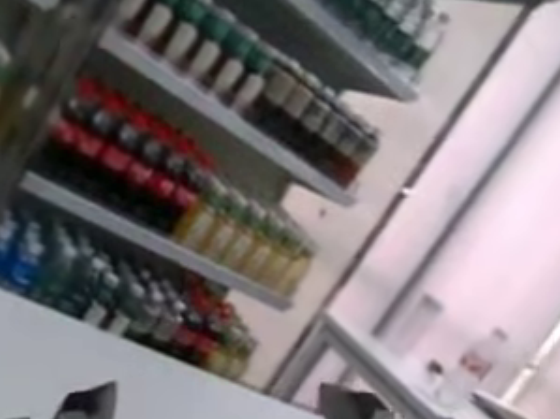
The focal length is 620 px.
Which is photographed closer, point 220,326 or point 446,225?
point 220,326

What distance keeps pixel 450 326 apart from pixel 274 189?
137.7 centimetres

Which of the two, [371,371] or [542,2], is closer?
[371,371]

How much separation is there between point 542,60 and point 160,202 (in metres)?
1.920

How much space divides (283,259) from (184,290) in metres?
0.292

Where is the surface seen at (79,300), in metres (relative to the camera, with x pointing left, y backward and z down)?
(0.496, -1.454, 0.223)

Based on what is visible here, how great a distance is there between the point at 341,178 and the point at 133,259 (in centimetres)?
63.6

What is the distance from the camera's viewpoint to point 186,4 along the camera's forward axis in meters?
1.411

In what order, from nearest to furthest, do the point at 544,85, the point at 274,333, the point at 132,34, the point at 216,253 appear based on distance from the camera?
the point at 132,34 < the point at 216,253 < the point at 274,333 < the point at 544,85

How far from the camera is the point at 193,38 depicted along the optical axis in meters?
1.435

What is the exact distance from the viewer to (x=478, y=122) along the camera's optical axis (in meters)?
2.717

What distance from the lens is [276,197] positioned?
2.036m

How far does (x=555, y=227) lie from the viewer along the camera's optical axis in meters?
3.021

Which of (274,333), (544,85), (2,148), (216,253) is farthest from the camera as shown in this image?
(544,85)

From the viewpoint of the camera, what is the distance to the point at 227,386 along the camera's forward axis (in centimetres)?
72.4

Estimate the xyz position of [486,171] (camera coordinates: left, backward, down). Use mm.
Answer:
(-859, -2797, -157)

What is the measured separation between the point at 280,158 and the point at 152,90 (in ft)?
1.288

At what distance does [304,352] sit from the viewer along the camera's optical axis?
1.654m

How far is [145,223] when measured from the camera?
4.912ft

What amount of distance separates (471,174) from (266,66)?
4.903 feet

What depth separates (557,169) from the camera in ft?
9.588

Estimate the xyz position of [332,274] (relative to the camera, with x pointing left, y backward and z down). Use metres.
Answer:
(-0.140, -1.777, 0.185)

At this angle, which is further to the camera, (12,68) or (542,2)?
(542,2)
